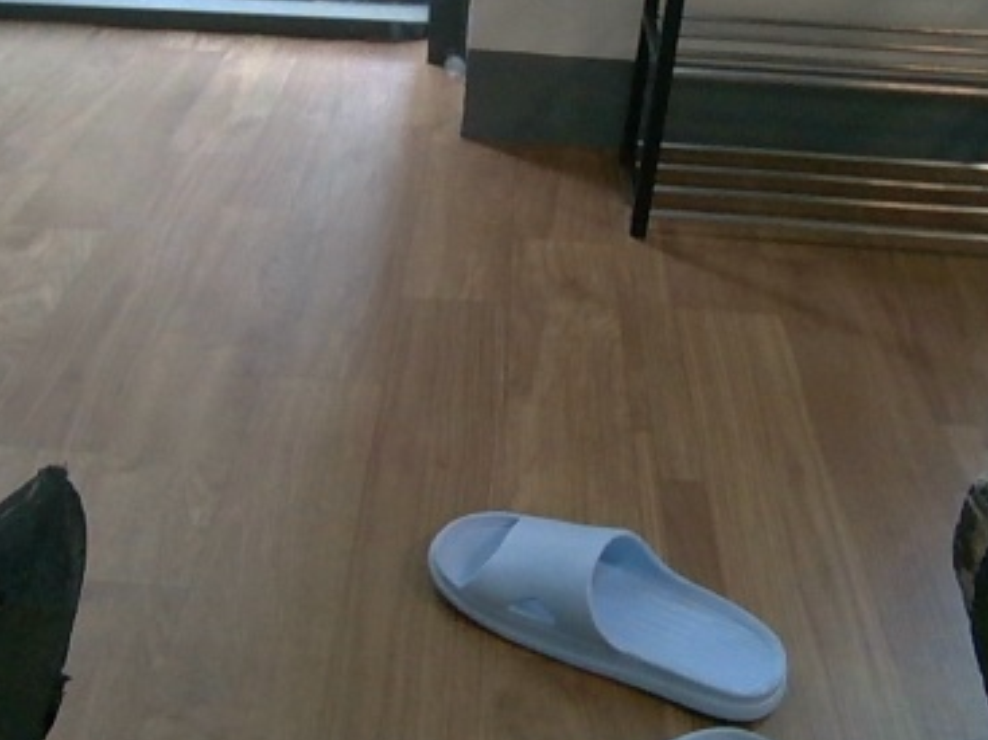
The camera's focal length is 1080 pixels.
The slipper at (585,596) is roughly 8.6 centimeters across.
